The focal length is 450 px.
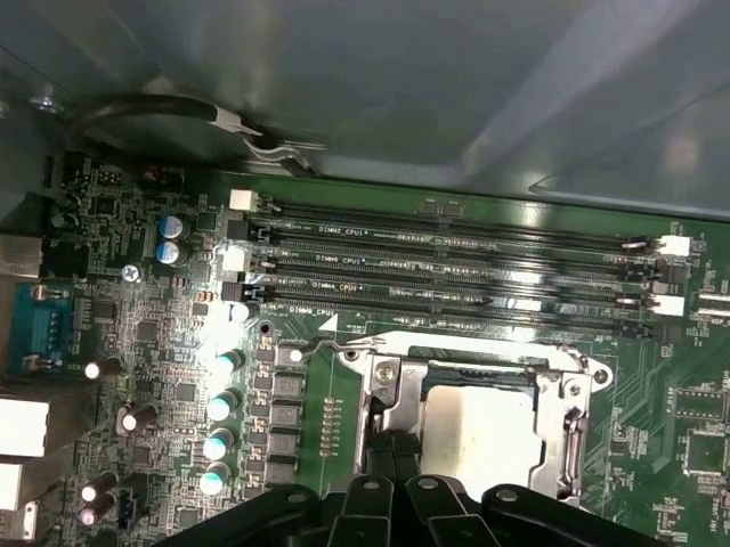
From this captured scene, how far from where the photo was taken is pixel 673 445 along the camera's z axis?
0.174 metres

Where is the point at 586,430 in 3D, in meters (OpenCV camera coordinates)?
(0.083, 0.056, 0.167)

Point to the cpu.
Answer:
(479, 431)

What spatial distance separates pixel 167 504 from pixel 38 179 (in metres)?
0.121

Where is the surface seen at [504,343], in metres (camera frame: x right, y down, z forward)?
(0.053, 0.024, 0.170)

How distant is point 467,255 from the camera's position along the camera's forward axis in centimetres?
16.8

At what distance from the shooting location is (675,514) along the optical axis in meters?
0.174

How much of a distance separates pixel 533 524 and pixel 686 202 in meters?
0.127

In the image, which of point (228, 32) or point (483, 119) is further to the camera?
point (483, 119)

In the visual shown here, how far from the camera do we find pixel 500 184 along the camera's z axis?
158 millimetres

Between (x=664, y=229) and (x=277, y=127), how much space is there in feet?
0.493

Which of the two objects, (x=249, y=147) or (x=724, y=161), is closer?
(x=724, y=161)

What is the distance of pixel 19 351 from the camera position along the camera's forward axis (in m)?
0.156

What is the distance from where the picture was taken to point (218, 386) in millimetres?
167

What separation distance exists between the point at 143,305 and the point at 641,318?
182 mm

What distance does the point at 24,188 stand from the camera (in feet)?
0.386

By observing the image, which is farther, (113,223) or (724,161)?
(113,223)

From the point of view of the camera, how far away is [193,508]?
16.7 cm
